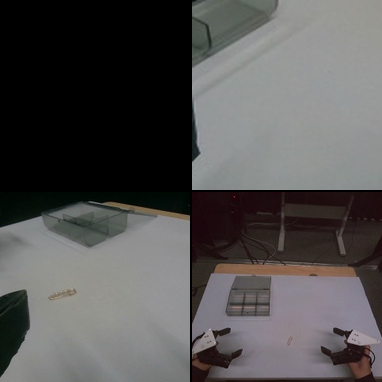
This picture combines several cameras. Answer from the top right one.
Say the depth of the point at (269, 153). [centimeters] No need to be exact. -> 19 centimeters.
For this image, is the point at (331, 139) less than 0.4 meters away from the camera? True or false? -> True.
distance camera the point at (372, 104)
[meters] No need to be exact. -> 0.21 meters.
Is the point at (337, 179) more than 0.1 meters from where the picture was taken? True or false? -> True.
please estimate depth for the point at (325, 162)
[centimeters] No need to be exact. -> 18 centimeters.
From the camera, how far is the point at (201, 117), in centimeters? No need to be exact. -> 21 centimeters.
